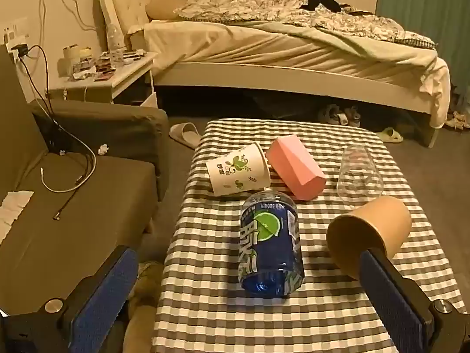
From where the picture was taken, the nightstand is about 1.053 meters away.
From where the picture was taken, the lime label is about 0.265 meters away.
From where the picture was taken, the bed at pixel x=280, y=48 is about 1.318 meters away.
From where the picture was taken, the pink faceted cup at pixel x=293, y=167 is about 0.395 meters away.
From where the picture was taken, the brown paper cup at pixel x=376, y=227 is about 0.259 meters away.
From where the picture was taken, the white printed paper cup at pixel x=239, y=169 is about 0.373 meters away.
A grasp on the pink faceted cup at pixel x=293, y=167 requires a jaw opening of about 0.059 meters.
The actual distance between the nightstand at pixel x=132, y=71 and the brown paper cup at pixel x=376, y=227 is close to 1.138 meters.
